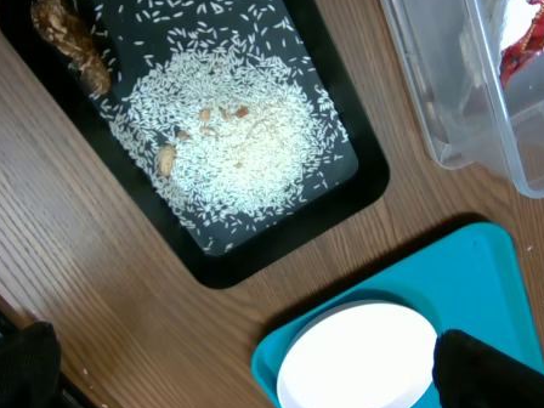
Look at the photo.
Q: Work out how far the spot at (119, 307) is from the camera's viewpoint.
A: 36.7 cm.
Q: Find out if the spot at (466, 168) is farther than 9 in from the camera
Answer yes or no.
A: Yes.
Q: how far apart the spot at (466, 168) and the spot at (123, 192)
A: 32.2 cm.
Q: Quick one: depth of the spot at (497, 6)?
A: 30.0 cm.
